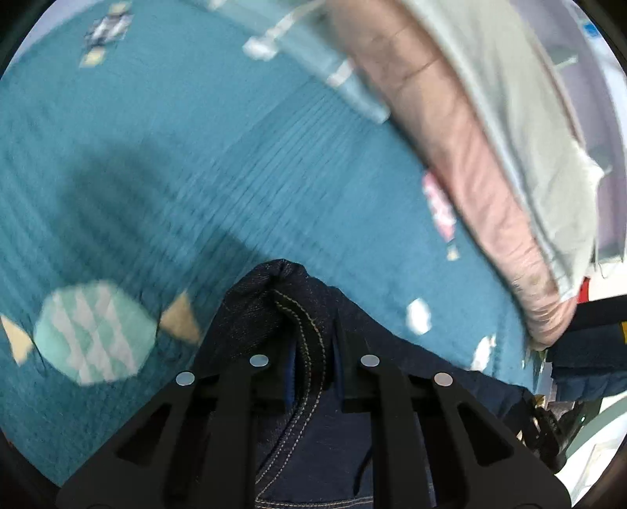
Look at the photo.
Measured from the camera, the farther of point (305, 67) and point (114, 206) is point (305, 67).
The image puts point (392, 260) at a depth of 25 centimeters.
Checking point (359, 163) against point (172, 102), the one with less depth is point (172, 102).
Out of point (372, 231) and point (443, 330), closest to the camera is point (372, 231).
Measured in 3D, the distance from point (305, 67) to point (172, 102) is 18 centimeters.
